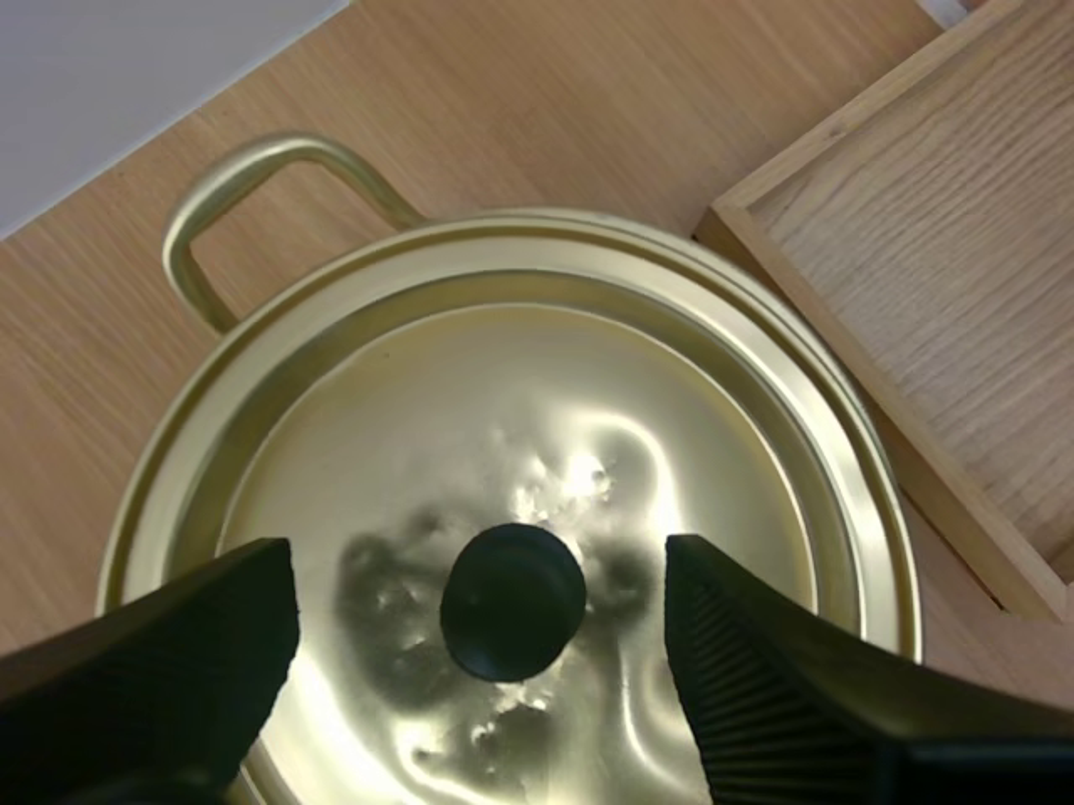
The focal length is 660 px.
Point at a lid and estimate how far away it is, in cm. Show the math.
Pixel: (576, 376)
Opposite edges: (122, 508), (896, 505)
Apparent size = √((896 - 122)² + (508 - 505)²) = 774 px
Actual size ≈ 16.9 cm
Depth = focal length · actual size / apparent size = 660 · 16.9 / 774 = 14.4 cm
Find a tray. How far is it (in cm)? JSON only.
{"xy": [912, 225], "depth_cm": 21.6}
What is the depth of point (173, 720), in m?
0.080
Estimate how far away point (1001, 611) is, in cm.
20.7
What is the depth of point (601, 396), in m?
0.147
